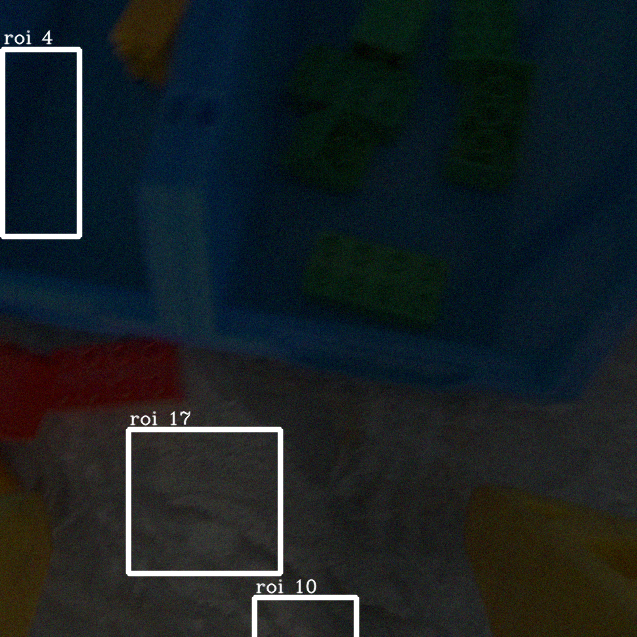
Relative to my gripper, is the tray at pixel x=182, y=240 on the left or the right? left
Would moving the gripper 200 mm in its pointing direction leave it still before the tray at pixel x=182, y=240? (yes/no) no
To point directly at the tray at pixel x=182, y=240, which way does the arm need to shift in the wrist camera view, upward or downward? up
